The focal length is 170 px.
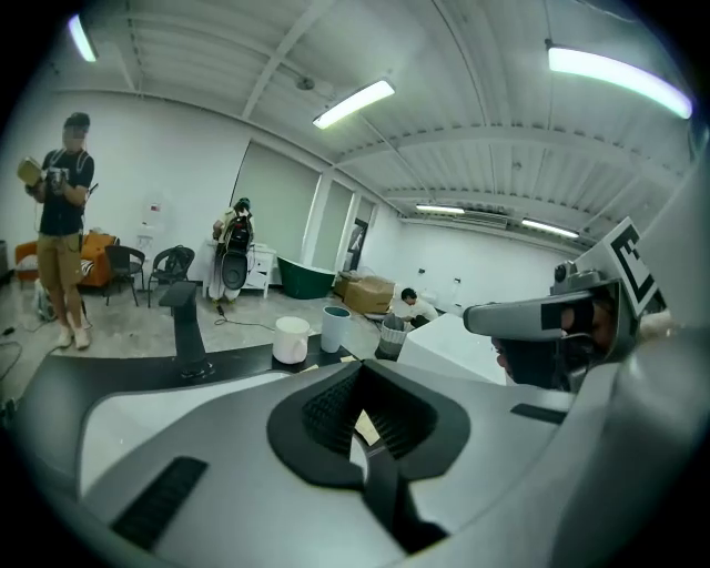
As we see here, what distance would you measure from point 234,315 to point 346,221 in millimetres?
3221

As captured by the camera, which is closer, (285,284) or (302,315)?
(302,315)

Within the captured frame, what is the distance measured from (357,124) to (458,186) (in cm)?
227.6

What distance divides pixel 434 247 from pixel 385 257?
5.119 feet

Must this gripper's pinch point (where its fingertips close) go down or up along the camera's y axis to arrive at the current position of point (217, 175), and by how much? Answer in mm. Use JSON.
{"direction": "up", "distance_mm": 1658}

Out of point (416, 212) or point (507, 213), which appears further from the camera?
point (416, 212)

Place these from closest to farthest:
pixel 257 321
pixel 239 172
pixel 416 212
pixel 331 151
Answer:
1. pixel 257 321
2. pixel 239 172
3. pixel 331 151
4. pixel 416 212

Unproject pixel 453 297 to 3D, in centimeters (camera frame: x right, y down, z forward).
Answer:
(271.6, 48.7, 437.5)

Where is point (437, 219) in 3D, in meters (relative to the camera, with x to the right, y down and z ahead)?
(2.364, -1.810, 4.510)

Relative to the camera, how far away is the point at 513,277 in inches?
133.50

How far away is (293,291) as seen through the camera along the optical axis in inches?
111.13

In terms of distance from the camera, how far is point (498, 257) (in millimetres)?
3638

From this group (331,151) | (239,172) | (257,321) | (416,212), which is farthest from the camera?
(416,212)

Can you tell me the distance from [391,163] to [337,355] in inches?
139.68

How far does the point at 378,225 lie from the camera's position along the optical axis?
190.15 inches

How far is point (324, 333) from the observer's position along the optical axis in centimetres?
46.9

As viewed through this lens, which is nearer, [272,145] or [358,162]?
[272,145]

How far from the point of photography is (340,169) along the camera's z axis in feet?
10.56

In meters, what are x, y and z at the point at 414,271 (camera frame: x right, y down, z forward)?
(1.819, -0.301, 5.180)

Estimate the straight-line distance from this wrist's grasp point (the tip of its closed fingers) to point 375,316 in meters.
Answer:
2.81

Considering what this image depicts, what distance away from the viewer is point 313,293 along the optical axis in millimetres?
3069

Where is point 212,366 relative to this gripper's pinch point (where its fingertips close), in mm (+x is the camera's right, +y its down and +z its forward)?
(-324, 135, 168)

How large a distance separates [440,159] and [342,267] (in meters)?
3.12

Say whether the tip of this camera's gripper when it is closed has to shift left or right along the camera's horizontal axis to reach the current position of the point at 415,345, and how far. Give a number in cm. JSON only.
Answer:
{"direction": "right", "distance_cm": 39.7}

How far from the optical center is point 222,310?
168.0 cm

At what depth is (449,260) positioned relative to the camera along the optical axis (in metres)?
4.49

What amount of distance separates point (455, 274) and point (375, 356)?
3.80m
